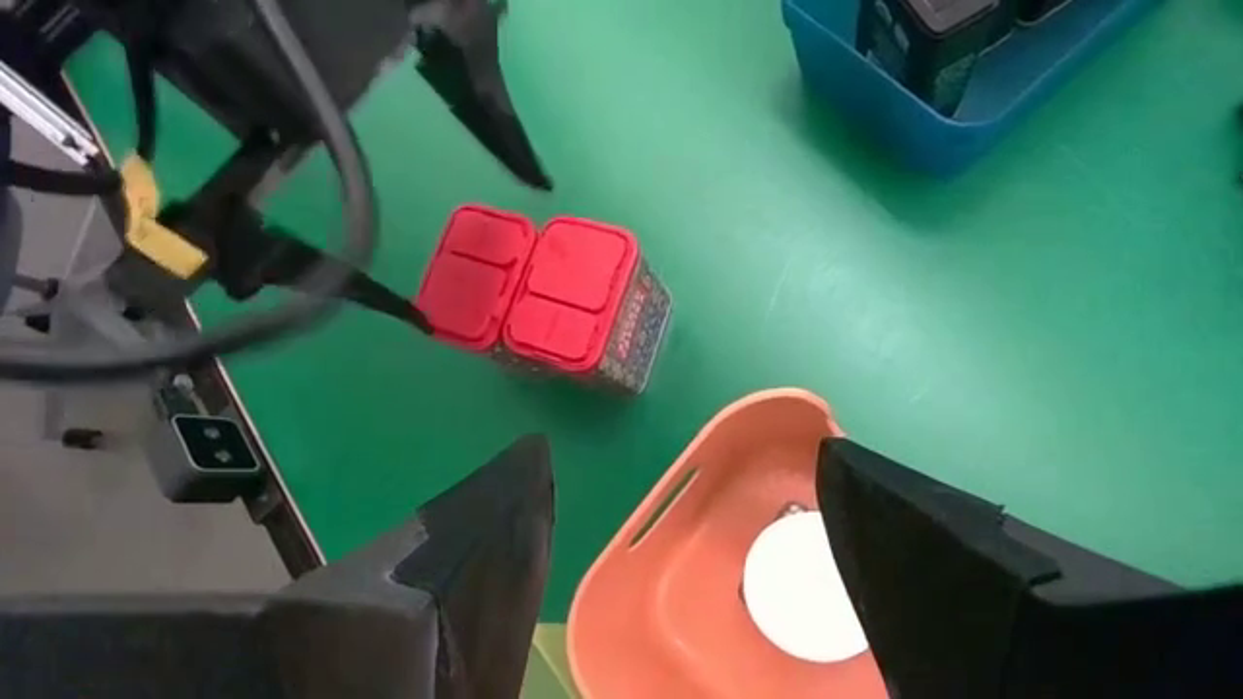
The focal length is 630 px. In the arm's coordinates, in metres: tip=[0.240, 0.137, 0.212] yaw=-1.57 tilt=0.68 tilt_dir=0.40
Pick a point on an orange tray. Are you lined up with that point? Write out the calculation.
Orange tray: pixel (678, 525)
Spot straight below the gripper: (781, 495)
Gap right in the image ≈ -0.047 m
Gap up in the image ≈ -0.013 m
Image right, in the arm's axes = (cos(yaw), sin(yaw)) = (cos(-1.57), sin(-1.57)) = (0.001, -1.000)
Image up, in the arm's axes = (-sin(yaw), cos(yaw)) = (1.000, 0.001)
Move = gap right × image right + gap up × image up = -0.047 × (0.001, -1.000) + (-0.013) × (1.000, 0.001) = (-0.013, 0.047) m
Target = tip + move = (0.240, 0.137) + (-0.013, 0.047) = (0.227, 0.184) m
Distance to move = √((-0.013)² + 0.047²) = 0.049 m
Lined up (within 0.02 m)? 0.049 ≥ 0.02, so no
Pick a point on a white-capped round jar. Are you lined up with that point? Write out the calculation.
White-capped round jar: pixel (806, 595)
Spot straight below the gripper: (781, 495)
Gap right in the image ≈ 0.013 m
Gap up in the image ≈ -0.033 m
Image right, in the arm's axes = (cos(yaw), sin(yaw)) = (cos(-1.57), sin(-1.57)) = (0.001, -1.000)
Image up, in the arm's axes = (-sin(yaw), cos(yaw)) = (1.000, 0.001)
Move = gap right × image right + gap up × image up = 0.013 × (0.001, -1.000) + (-0.033) × (1.000, 0.001) = (-0.033, -0.013) m
Target = tip + move = (0.240, 0.137) + (-0.033, -0.013) = (0.207, 0.124) m
Distance to move = √((-0.033)² + (-0.013)²) = 0.035 m
Lined up (within 0.02 m)? 0.035 ≥ 0.02, so no
